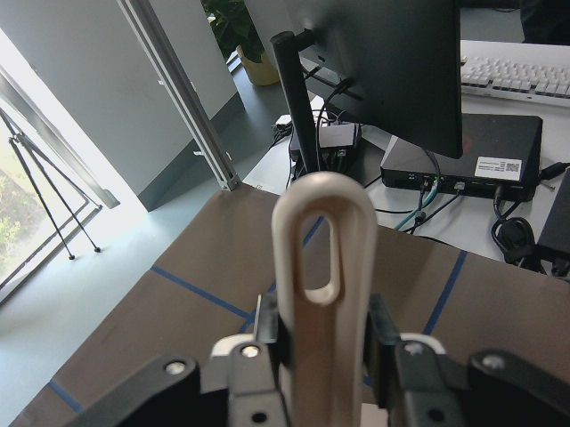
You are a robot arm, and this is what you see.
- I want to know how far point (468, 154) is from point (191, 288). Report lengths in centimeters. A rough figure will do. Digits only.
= 55
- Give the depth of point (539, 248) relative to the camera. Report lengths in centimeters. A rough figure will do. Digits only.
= 63
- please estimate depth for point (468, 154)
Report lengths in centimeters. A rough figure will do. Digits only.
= 77
